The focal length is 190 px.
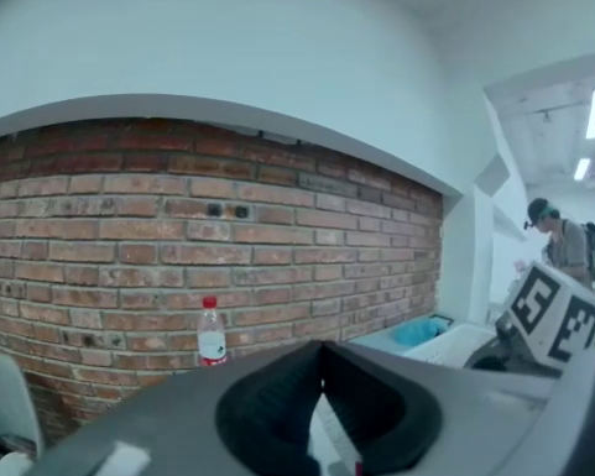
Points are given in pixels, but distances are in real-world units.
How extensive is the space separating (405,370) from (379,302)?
2.378ft

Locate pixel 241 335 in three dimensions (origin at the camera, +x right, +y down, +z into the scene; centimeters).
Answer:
(-16.5, 27.9, 48.9)

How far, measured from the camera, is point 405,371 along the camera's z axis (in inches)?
2.23

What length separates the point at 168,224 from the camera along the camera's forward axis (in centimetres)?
43.4

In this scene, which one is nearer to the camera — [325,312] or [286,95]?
[286,95]

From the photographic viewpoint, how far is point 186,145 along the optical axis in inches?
17.63

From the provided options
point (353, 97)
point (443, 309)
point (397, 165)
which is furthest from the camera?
point (443, 309)

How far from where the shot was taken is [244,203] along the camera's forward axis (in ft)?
1.666

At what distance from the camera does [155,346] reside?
0.398 meters

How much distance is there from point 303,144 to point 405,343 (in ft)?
2.599

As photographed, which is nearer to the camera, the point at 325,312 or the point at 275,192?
the point at 275,192

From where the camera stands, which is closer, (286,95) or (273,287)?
(286,95)

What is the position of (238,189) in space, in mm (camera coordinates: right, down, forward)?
(-164, -133, 502)

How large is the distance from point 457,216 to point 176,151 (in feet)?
4.155

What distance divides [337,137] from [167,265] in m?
0.568

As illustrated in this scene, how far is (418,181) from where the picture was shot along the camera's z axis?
714mm

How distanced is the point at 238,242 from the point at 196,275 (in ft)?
0.458

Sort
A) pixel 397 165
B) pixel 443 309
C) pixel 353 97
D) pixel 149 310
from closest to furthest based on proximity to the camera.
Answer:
pixel 149 310
pixel 353 97
pixel 397 165
pixel 443 309

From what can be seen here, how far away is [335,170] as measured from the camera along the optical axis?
62.0 centimetres

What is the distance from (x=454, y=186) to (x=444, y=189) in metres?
0.055

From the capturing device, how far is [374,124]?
51.5cm

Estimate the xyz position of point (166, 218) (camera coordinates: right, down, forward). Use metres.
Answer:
(-0.335, -0.054, 0.432)

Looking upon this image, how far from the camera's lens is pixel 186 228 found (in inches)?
17.72
